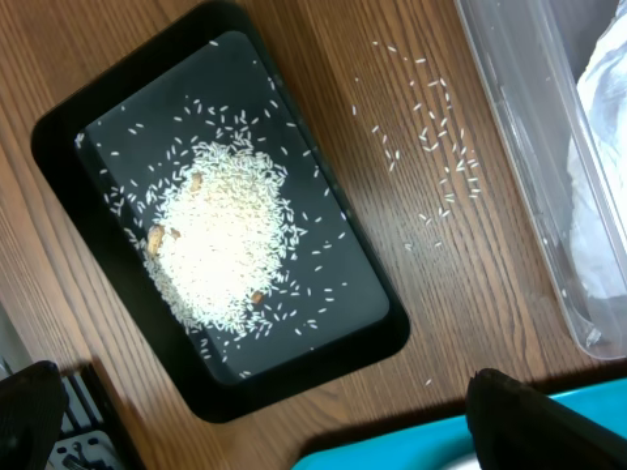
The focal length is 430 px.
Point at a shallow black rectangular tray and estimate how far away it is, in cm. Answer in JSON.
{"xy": [233, 376], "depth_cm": 37.1}
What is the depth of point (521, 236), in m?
0.307
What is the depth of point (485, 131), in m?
0.294
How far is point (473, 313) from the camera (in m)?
0.325
